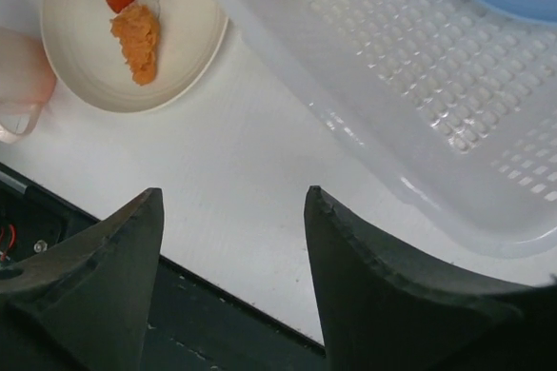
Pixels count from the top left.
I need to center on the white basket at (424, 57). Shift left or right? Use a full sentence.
For alignment with the white basket at (424, 57), the direction of travel is right.
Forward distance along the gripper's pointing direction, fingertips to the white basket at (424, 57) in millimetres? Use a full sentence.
The remaining forward travel before the fingers are even with the white basket at (424, 57) is 174 millimetres.
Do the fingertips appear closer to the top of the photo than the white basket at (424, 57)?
No.
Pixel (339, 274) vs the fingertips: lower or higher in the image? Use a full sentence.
In the image, pixel (339, 274) appears lower than the fingertips.
